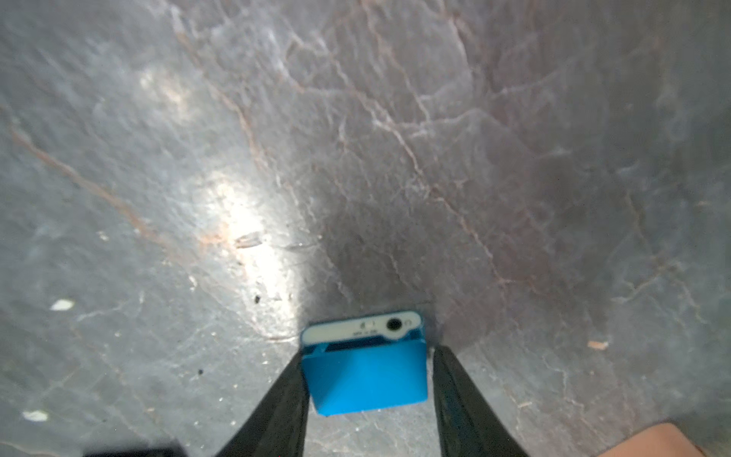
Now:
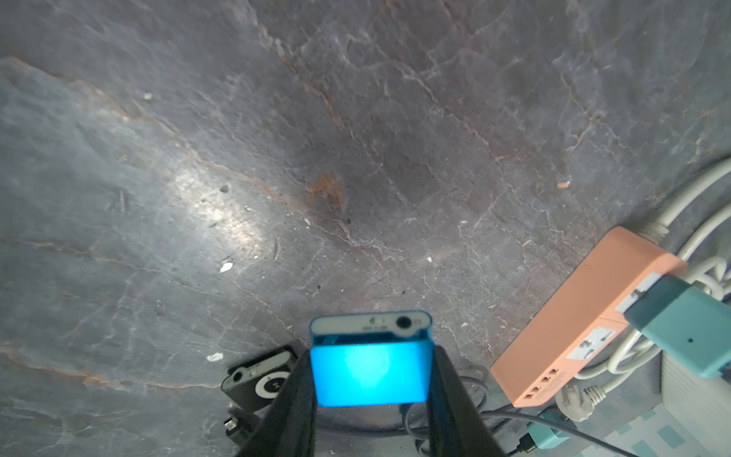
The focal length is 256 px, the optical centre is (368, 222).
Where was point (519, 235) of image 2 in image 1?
[515, 391]
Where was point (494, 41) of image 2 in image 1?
[530, 113]
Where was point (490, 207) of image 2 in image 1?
[479, 342]
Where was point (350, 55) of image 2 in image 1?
[290, 65]
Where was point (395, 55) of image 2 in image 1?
[363, 87]
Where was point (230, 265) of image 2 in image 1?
[67, 305]
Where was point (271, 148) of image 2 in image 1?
[147, 164]
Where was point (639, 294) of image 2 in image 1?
out of view
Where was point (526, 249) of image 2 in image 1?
[523, 412]
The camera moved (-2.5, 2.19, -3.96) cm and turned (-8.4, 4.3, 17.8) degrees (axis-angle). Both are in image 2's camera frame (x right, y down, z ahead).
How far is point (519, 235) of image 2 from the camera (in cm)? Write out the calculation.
Same point in image 1: (515, 391)
Lens distortion: small, but non-square pixels can throw off triangulation
Estimated depth ≈ 16.0 cm
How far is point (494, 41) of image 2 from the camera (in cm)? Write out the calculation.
Same point in image 1: (530, 113)
Lens distortion: small, but non-square pixels can throw off triangulation
Estimated depth ≈ 10.1 cm
